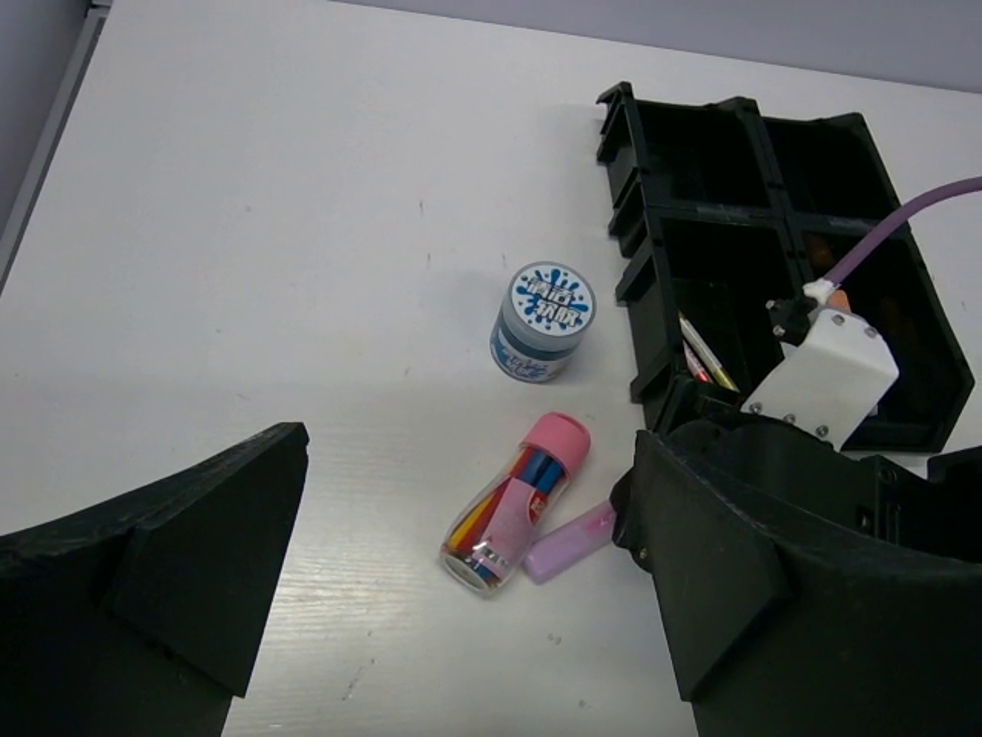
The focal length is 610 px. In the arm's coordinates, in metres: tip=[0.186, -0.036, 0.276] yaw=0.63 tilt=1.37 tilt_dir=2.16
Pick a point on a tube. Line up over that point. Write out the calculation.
Tube: pixel (514, 507)
Going straight down, the gripper lands at: (402, 591)
Offset right in the picture ≈ 0.064 m
Offset up in the picture ≈ 0.046 m
Picture right, in the arm's axes = (cos(yaw), sin(yaw)) = (cos(0.63), sin(0.63)) = (0.808, 0.589)
Picture up, in the arm's axes = (-sin(yaw), cos(yaw)) = (-0.589, 0.808)
Move = offset right × picture right + offset up × picture up = 0.064 × (0.808, 0.589) + 0.046 × (-0.589, 0.808) = (0.025, 0.075) m
New position = tip + move = (0.186, -0.036) + (0.025, 0.075) = (0.211, 0.039) m
Distance to move = √(0.025² + 0.075²) = 0.079 m
Lined up to begin with (within 0.02 m)? 0.079 ≥ 0.02, so no
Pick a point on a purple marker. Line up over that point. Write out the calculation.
Purple marker: pixel (568, 541)
Going straight down, the gripper lands at: (402, 591)
Offset right in the picture ≈ 0.106 m
Offset up in the picture ≈ 0.033 m
Picture right, in the arm's axes = (cos(yaw), sin(yaw)) = (cos(0.63), sin(0.63)) = (0.808, 0.589)
Picture up, in the arm's axes = (-sin(yaw), cos(yaw)) = (-0.589, 0.808)
Move = offset right × picture right + offset up × picture up = 0.106 × (0.808, 0.589) + 0.033 × (-0.589, 0.808) = (0.066, 0.089) m
New position = tip + move = (0.186, -0.036) + (0.066, 0.089) = (0.252, 0.053) m
Distance to move = √(0.066² + 0.089²) = 0.111 m
Lined up to begin with (within 0.02 m)? 0.111 ≥ 0.02, so no
